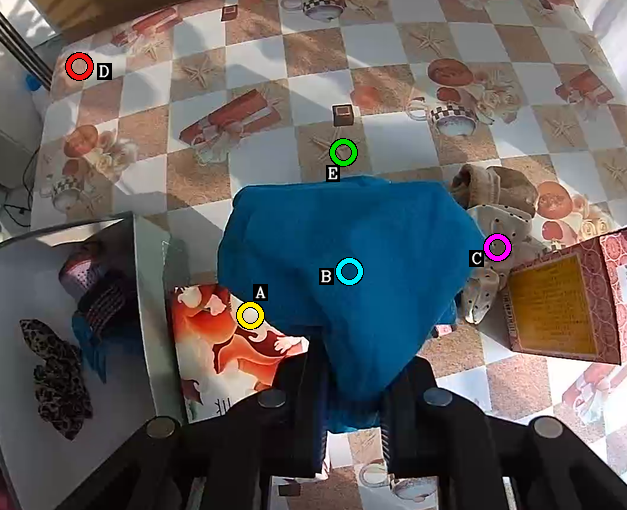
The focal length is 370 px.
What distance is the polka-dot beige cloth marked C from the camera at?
~24.7 cm
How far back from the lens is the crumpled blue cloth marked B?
~8.8 cm
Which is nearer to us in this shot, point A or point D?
point A
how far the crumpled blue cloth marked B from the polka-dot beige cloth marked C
~20.4 cm
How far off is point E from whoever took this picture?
~33.1 cm
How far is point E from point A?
~17.7 cm
